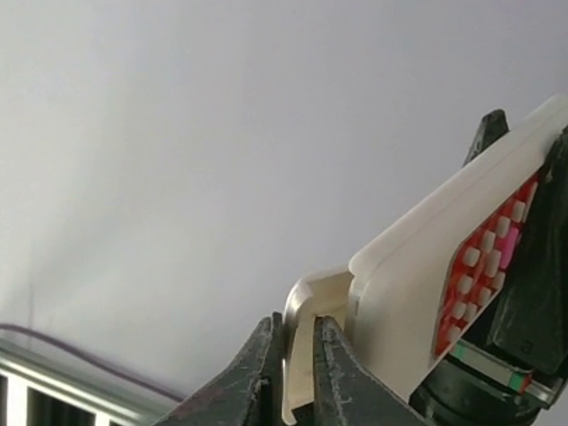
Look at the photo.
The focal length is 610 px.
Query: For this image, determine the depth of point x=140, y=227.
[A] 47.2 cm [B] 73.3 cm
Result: B
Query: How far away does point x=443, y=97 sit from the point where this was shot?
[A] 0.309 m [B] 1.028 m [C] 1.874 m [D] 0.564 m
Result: D
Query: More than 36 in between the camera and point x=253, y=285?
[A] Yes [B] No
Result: B
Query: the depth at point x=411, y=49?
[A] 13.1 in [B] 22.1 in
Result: B
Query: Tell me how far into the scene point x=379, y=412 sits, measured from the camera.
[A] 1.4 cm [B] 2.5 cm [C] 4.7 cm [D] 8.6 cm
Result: D
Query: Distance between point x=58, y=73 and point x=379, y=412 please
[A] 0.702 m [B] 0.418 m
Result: A
